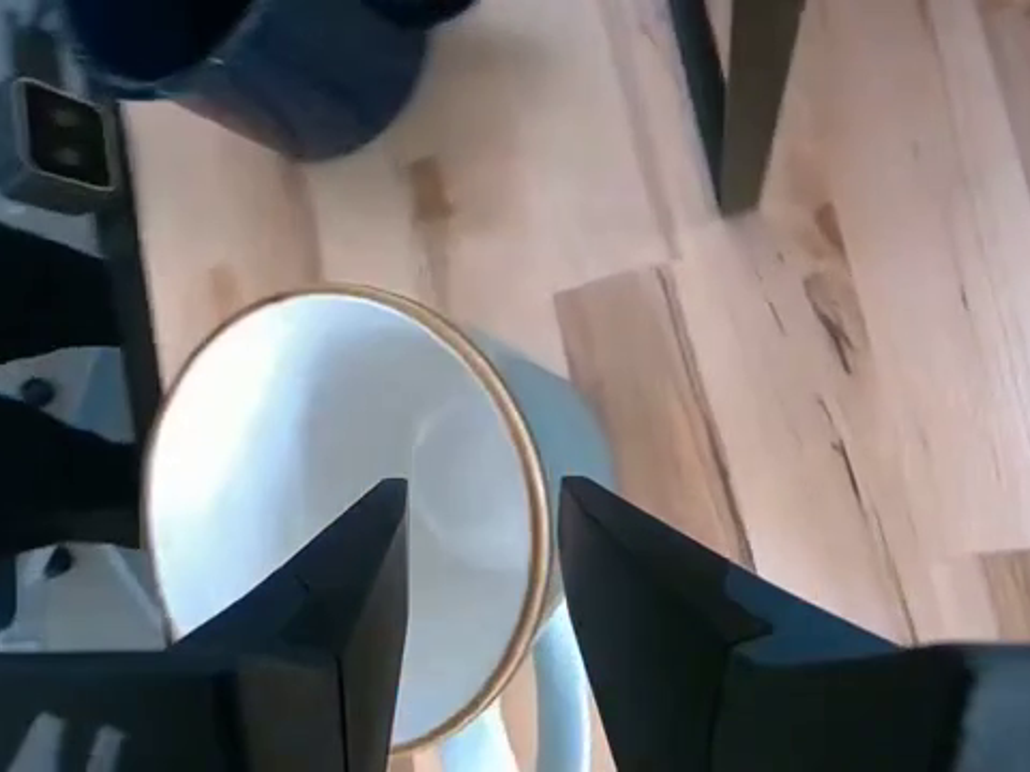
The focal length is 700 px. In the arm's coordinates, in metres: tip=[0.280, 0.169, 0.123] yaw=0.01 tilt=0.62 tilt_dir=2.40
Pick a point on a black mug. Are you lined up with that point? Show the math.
Black mug: pixel (295, 67)
Spot straight below the gripper: (647, 464)
Gap right in the image ≈ -0.089 m
Gap up in the image ≈ 0.122 m
Image right, in the arm's axes = (cos(yaw), sin(yaw)) = (cos(0.01), sin(0.01)) = (1.000, 0.010)
Image up, in the arm's axes = (-sin(yaw), cos(yaw)) = (-0.010, 1.000)
Move = gap right × image right + gap up × image up = -0.089 × (1.000, 0.010) + 0.122 × (-0.010, 1.000) = (-0.090, 0.121) m
Goal = tip + move = (0.280, 0.169) + (-0.090, 0.121) = (0.190, 0.290) m
Distance to move = √((-0.090)² + 0.121²) = 0.151 m
Lined up (within 0.02 m)? 0.151 ≥ 0.02, so no
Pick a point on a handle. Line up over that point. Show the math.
Handle: pixel (556, 704)
Spot straight below the gripper: (647, 464)
Gap right in the image ≈ -0.029 m
Gap up in the image ≈ -0.081 m
Image right, in the arm's axes = (cos(yaw), sin(yaw)) = (cos(0.01), sin(0.01)) = (1.000, 0.010)
Image up, in the arm's axes = (-sin(yaw), cos(yaw)) = (-0.010, 1.000)
Move = gap right × image right + gap up × image up = -0.029 × (1.000, 0.010) + (-0.081) × (-0.010, 1.000) = (-0.028, -0.081) m
Goal = tip + move = (0.280, 0.169) + (-0.028, -0.081) = (0.252, 0.088) m
Distance to move = √((-0.028)² + (-0.081)²) = 0.086 m
Lined up already (within 0.02 m)? 0.086 ≥ 0.02, so no
